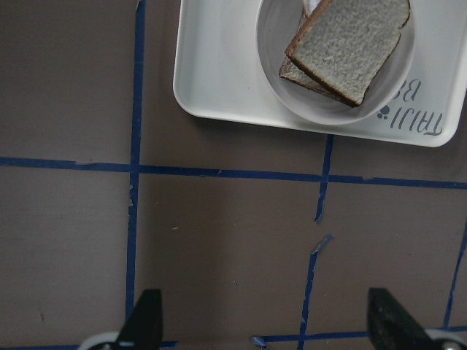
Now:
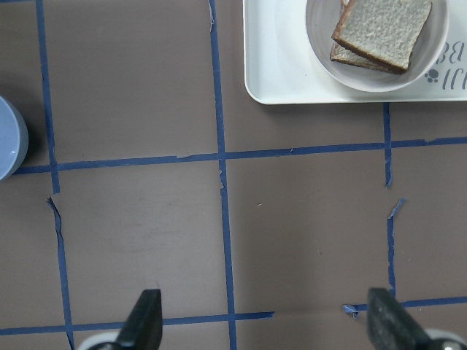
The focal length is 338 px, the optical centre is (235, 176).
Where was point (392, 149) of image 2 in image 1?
[329, 184]
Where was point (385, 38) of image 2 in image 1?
[344, 65]
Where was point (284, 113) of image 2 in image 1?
[217, 128]
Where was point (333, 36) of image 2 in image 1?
[287, 52]
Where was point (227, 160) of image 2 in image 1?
[140, 174]
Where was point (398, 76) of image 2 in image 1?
[349, 107]
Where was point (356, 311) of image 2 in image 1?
[264, 344]
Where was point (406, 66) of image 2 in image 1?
[359, 101]
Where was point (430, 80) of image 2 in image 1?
[379, 116]
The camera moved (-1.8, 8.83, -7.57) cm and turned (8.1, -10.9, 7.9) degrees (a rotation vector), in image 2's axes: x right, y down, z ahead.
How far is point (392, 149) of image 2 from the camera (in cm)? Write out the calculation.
Match in image 1: (329, 184)
Lens distortion: small
Corrected for the turn = (329, 184) rotated by (-8.1, 10.9, -7.9) degrees = (408, 216)
Shift in y = 216 - 149 = 67 px
Pixels from centre = 216 - 176 = 40 px
Depth = (focal length · move down - pixels from centre · move ahead) / shift = (338 · 8.83 - 40 · (-7.57)) / 67 = (2984.54 - (-302.8)) / 67 = 3287.34 / 67 = 49.1 cm
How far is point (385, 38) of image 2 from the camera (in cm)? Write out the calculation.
Match in image 1: (344, 65)
Lens distortion: small
Corrected for the turn = (344, 65) rotated by (-8.1, 10.9, -7.9) degrees = (400, 91)
Shift in y = 91 - 38 = 53 px
Pixels from centre = 91 - 176 = -85 px
Depth = (focal length · move down - pixels from centre · move ahead) / shift = (338 · 8.83 - (-85) · (-7.57)) / 53 = (2984.54 - 643.45) / 53 = 2341.09 / 53 = 44.2 cm
